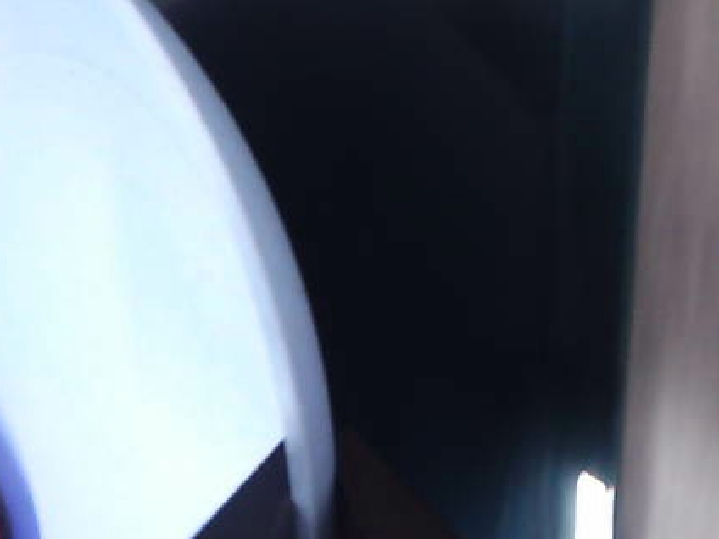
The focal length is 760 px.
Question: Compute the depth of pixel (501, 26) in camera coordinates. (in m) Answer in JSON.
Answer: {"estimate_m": 0.127}

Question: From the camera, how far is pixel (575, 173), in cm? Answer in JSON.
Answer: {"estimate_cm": 12.3}

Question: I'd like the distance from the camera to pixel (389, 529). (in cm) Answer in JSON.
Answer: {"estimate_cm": 8.9}

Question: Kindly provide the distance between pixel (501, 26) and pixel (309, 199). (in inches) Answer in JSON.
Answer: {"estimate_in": 1.9}

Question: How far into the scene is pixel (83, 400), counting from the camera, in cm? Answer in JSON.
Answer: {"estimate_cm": 16.3}

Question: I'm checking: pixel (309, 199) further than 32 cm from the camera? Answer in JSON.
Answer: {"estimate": false}

